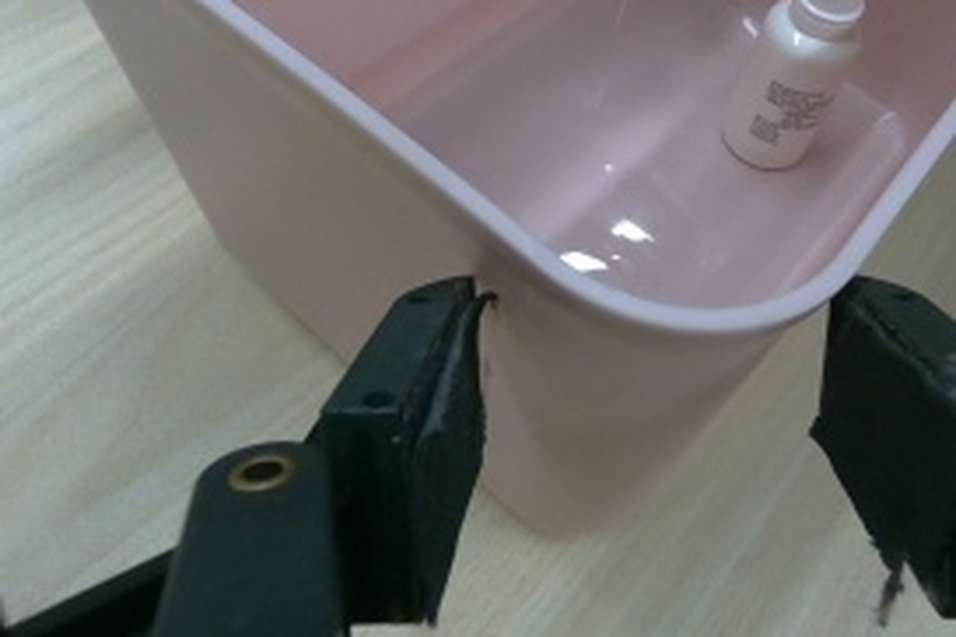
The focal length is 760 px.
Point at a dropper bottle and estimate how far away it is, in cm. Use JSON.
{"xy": [800, 54], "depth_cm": 22.4}
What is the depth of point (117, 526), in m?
0.176
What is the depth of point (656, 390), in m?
0.090
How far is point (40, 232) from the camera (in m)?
0.213
